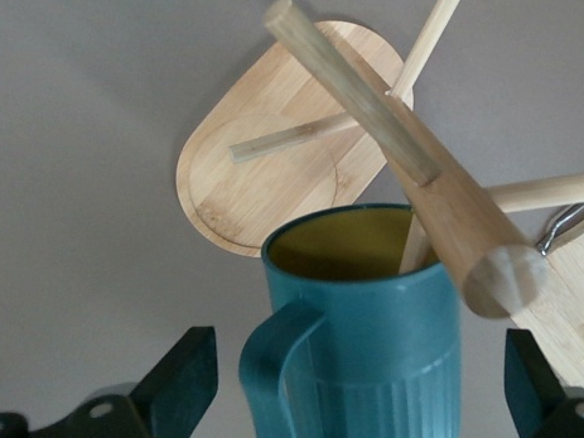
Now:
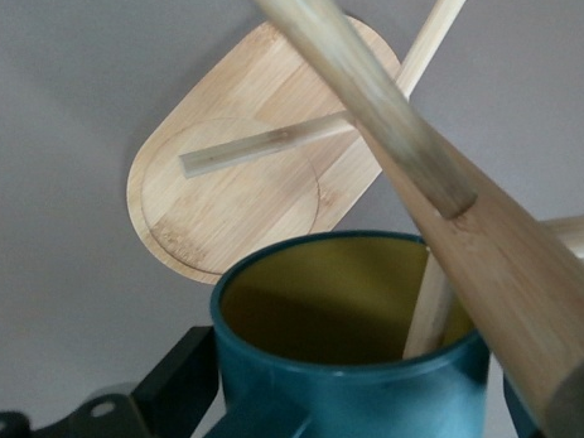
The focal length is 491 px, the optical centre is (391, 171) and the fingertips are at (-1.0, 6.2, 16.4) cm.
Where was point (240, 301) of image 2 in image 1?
[280, 254]
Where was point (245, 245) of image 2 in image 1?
[275, 221]
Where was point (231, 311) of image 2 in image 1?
[273, 260]
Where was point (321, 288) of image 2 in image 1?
[338, 246]
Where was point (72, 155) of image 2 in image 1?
[131, 148]
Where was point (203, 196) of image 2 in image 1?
[239, 180]
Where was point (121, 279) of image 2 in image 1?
[171, 252]
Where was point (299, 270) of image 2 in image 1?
[322, 234]
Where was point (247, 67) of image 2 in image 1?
[275, 71]
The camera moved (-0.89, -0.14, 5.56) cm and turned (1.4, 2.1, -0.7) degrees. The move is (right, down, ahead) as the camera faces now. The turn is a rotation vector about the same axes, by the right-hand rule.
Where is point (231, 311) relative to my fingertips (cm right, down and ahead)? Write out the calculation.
Match in image 1: (273, 260)
Lens distortion: small
With the camera's turn undone = (273, 260) rotated by (-1.4, -2.1, 0.7) degrees = (252, 272)
Shift in y = 272 − 311 = -39 px
Pixels from centre = 272 − 171 = 101 px
Depth = (focal length × move down − pixels from centre × move ahead) / shift = (491 × (-0.14) − 101 × 5.56) / (-39) = (-68.74 − 561.56) / (-39) = -630.3 / (-39) = 16.2 cm
Right of the camera = (x − centre x) × depth / focal length = (231 − 391) × 16.2 / 491 = -5.3 cm
Down from the camera = (y − centre y) × depth / focal length = (311 − 171) × 16.2 / 491 = 4.6 cm
Offset = (right, down, depth) − fingertips = (-5.3, 4.6, 16.2) − (-1.0, 6.2, 16.4) = (-4.3, -1.6, -0.2) cm
Between the fingers? maybe
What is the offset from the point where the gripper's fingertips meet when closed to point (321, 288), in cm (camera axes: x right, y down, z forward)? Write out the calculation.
Match in image 1: (338, 246)
Lens distortion: small
With the camera's turn undone = (338, 246) rotated by (-1.4, -2.1, 0.7) degrees = (318, 258)
Shift in y = 258 − 288 = -30 px
Pixels from centre = 258 − 171 = 87 px
Depth = (focal length × move down − pixels from centre × move ahead) / shift = (491 × (-0.14) − 87 × 5.56) / (-30) = (-68.74 − 483.72) / (-30) = -552.46 / (-30) = 18.4 cm
Right of the camera = (x − centre x) × depth / focal length = (321 − 391) × 18.4 / 491 = -2.6 cm
Down from the camera = (y − centre y) × depth / focal length = (288 − 171) × 18.4 / 491 = 4.4 cm
Offset = (right, down, depth) − fingertips = (-2.6, 4.4, 18.4) − (-1.0, 6.2, 16.4) = (-1.6, -1.8, 2.0) cm
Between the fingers? no
